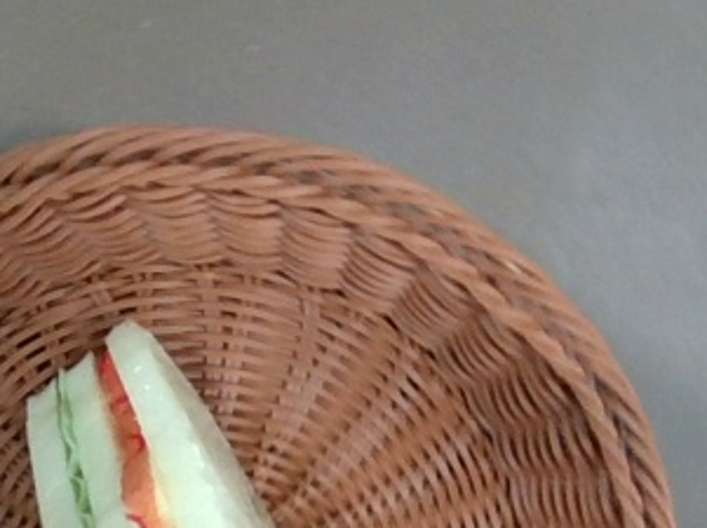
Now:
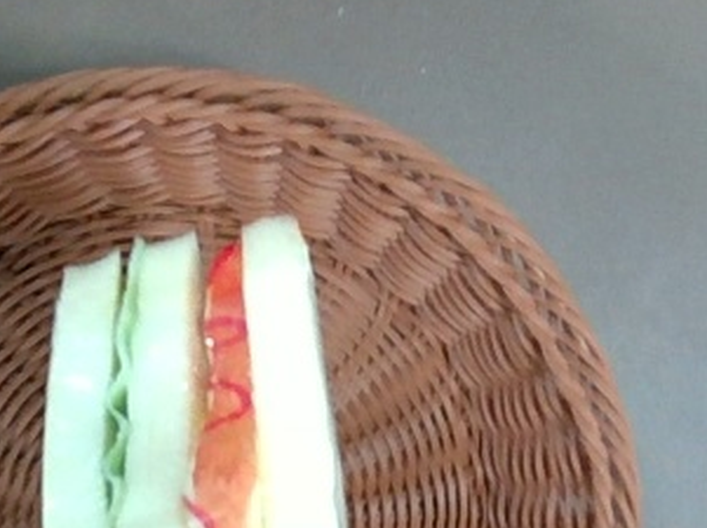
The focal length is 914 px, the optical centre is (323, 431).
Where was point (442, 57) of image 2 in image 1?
[267, 27]
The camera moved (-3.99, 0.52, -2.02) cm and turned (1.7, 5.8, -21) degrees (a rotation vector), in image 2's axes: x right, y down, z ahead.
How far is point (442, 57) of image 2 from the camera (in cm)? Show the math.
Same point in image 1: (267, 27)
Lens distortion: small
Without the rotation = (267, 27) rotated by (-1.7, -5.8, 21) degrees = (320, 47)
Shift in x = 320 - 442 = -122 px
Pixels from centre = 320 - 323 = -3 px
Depth = (focal length × move right - pixels from centre × move ahead) / shift = (914 × (-3.99) - (-3) × (-2.02)) / (-122) = (-3646.86 - 6.06) / (-122) = -3652.92 / (-122) = 29.9 cm
